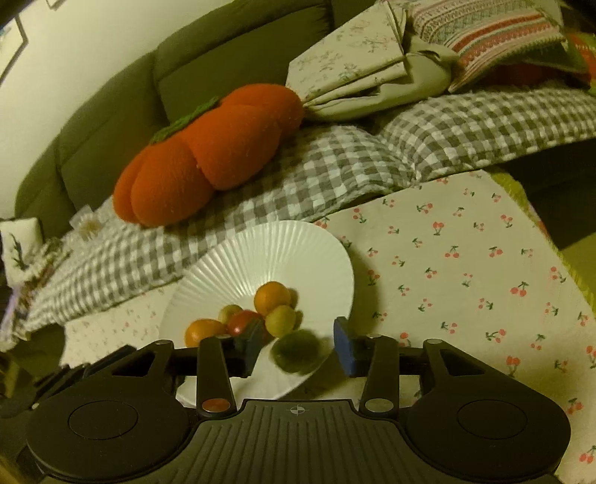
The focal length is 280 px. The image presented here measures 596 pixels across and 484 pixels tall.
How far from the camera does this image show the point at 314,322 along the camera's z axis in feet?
0.764

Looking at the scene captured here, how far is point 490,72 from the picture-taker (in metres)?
0.314

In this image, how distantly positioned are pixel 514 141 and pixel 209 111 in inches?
17.91

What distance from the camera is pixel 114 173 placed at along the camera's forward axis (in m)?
0.804

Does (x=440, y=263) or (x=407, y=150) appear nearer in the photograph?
(x=440, y=263)

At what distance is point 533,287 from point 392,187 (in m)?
0.197

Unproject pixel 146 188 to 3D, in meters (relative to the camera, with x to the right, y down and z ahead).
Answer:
(-0.210, -0.096, 0.334)

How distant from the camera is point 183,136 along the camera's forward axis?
0.351m

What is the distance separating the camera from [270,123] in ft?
1.116

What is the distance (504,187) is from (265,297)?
325 mm

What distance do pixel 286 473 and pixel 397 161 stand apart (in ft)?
1.254

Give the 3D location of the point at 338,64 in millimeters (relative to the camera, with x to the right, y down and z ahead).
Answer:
(74, -360, 424)

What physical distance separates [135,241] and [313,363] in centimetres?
38.0

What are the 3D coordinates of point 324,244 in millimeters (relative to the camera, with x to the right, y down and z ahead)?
(24, -13, 267)

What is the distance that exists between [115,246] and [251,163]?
308mm

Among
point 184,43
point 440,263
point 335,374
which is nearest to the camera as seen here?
point 335,374

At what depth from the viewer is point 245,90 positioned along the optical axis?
399 millimetres

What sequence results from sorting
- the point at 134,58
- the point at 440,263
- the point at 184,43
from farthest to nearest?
the point at 134,58, the point at 184,43, the point at 440,263

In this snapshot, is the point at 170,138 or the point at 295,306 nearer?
the point at 295,306

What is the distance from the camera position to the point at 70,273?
465 mm

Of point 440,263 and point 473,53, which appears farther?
point 473,53

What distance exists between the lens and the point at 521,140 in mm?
275

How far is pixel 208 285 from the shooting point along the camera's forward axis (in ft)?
1.040
